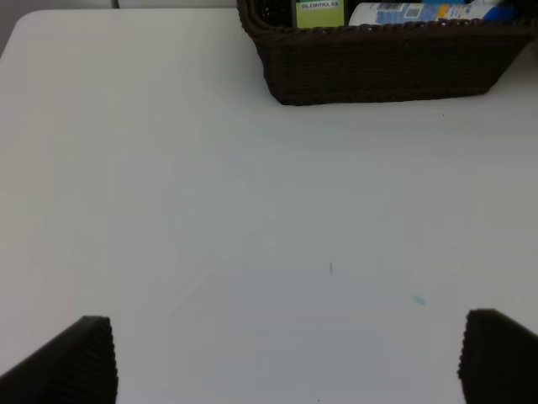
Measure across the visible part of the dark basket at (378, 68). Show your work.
Actual size ~ 26.7 cm
Edges: (256, 50), (507, 68)
Size in the image = sqrt((507 - 256)**2 + (68 - 50)**2) = 252 px
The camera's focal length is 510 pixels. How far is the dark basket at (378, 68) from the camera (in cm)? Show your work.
Depth = focal length * actual size / size in the image = 510 * 26.7 / 252 = 54.0 cm
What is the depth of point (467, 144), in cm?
54.7
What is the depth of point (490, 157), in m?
0.54
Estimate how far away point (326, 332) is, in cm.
41.8
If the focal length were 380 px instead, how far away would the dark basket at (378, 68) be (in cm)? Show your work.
Depth = focal length * actual size / size in the image = 380 * 26.7 / 252 = 40.3 cm
